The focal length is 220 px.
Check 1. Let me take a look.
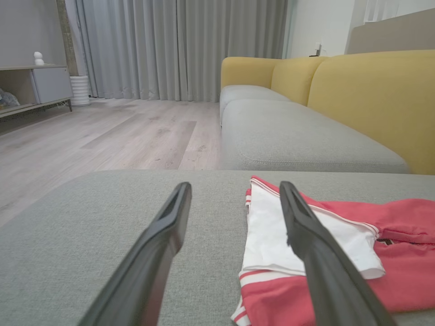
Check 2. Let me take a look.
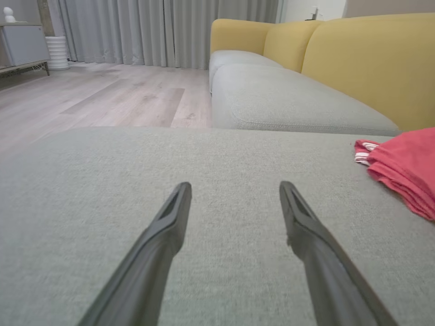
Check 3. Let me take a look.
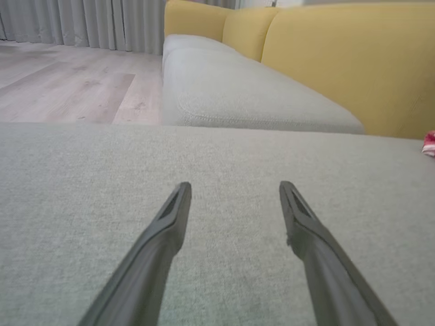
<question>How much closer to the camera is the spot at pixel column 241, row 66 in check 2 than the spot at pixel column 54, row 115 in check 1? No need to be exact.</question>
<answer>1.2 m</answer>
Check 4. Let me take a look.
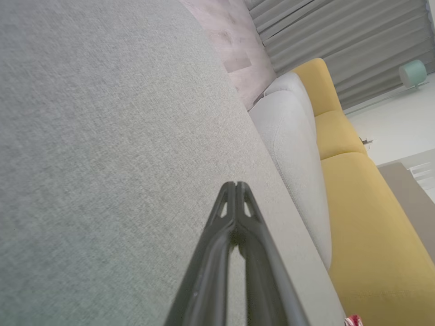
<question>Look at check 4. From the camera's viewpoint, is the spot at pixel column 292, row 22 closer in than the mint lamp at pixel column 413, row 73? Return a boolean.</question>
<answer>false</answer>
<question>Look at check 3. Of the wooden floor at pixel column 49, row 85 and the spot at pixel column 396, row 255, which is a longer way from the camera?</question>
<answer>the wooden floor at pixel column 49, row 85</answer>
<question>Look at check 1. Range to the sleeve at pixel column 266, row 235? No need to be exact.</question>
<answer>roughly 0.2 m</answer>
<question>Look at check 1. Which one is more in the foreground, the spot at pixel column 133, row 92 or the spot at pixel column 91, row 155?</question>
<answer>the spot at pixel column 91, row 155</answer>
